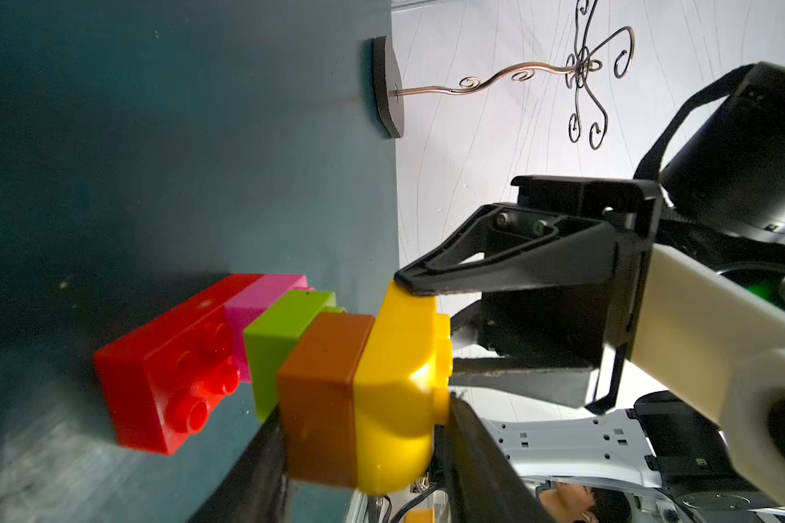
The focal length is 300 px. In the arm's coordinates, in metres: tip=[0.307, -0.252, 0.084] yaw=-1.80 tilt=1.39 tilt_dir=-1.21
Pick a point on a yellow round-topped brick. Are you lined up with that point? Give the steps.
Yellow round-topped brick: at (396, 404)
Where the gripper would land if lowered straight down: (233, 402)
Offset right in the image ≈ -0.027 m, after correcting for the viewing angle (in raw pixels, the point is right of the landing spot)
Offset up in the image ≈ 0.013 m
Image right, in the arm's axes = (cos(yaw), sin(yaw)) = (cos(-1.80), sin(-1.80)) = (-0.227, -0.974)
Image up, in the arm's axes = (-sin(yaw), cos(yaw)) = (0.974, -0.227)
Move = offset right × image right + offset up × image up = -0.027 × (-0.227, -0.974) + 0.013 × (0.974, -0.227) = (0.019, 0.023) m
Goal = tip + move = (0.307, -0.252) + (0.019, 0.023) = (0.326, -0.229) m
Length of the move = √(0.019² + 0.023²) = 0.030 m
Lined up (within 0.02 m)? 0.030 ≥ 0.02, so no
